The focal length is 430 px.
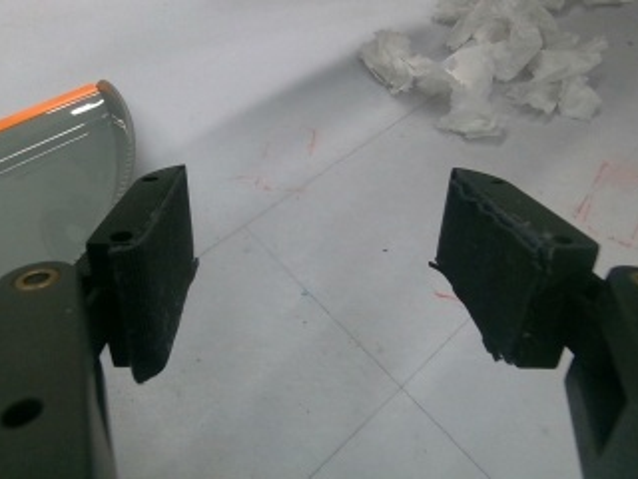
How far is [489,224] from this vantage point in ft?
0.303

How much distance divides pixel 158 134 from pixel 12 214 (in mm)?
80

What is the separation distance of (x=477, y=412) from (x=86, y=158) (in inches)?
8.22

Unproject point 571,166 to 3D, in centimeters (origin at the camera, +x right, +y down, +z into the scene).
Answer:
(12.2, -3.5, 21.7)

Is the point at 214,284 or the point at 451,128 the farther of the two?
the point at 451,128

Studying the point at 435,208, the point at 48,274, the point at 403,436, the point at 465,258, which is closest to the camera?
the point at 48,274

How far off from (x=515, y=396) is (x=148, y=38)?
0.281m

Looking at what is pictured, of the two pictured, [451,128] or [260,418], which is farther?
[451,128]

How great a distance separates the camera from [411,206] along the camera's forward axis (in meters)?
0.203

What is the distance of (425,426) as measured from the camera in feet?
0.496

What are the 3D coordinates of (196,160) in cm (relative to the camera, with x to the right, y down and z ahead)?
(-6.2, -4.0, 21.4)

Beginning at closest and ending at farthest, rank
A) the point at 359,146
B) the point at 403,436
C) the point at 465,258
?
the point at 465,258 → the point at 403,436 → the point at 359,146

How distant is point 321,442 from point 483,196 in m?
0.100

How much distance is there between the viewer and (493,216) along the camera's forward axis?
0.299 ft

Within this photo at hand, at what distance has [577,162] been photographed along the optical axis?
21.9 cm

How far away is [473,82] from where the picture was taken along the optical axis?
23.9 cm

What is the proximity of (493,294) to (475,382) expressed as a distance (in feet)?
0.266

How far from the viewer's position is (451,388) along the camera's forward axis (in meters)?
0.159

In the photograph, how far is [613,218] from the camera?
0.200 meters

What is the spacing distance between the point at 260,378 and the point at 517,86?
21.0 centimetres

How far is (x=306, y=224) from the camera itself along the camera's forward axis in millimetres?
196

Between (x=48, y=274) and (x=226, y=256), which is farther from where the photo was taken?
(x=226, y=256)

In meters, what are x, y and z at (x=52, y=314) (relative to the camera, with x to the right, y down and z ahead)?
(-0.042, 0.012, 0.064)
